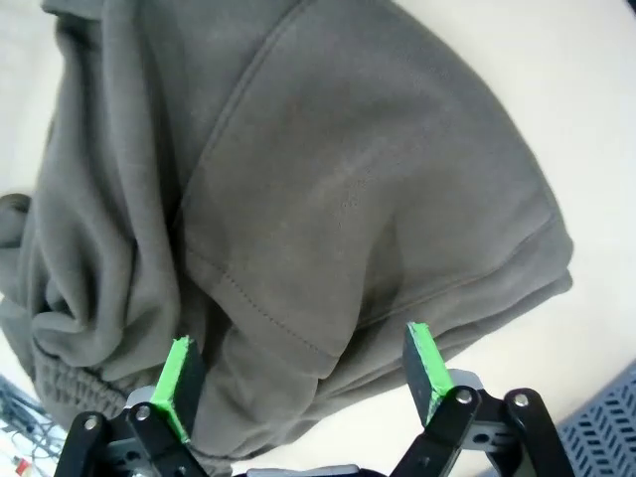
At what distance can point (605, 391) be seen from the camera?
258 millimetres

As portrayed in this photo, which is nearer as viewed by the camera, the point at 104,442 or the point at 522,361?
the point at 104,442

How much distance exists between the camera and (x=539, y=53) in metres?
0.139

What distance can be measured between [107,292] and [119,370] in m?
0.054

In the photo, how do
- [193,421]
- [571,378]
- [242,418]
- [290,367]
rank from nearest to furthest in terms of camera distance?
[193,421], [290,367], [242,418], [571,378]

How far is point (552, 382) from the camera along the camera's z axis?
24.9cm

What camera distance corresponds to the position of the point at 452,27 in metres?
0.139

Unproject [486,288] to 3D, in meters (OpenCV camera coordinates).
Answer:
(0.071, 0.018, 0.141)

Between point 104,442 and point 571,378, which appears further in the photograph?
point 571,378

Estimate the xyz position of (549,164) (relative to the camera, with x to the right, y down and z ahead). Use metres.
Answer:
(0.126, -0.045, 0.166)

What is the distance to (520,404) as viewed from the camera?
3.29 inches

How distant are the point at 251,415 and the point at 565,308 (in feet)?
0.713

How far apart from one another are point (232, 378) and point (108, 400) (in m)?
0.078

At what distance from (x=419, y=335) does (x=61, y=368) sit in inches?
7.11

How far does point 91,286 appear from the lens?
12.6 centimetres

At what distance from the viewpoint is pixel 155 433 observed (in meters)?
0.081

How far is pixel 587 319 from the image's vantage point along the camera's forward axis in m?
0.217

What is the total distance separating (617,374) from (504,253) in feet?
0.919

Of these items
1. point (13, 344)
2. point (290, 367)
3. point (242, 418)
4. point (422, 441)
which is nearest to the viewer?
point (422, 441)

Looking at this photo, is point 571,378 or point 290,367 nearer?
point 290,367

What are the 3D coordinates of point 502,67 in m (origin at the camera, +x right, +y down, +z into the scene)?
(0.090, -0.087, 0.145)

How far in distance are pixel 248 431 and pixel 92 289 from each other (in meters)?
0.108

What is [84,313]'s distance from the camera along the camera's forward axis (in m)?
0.128
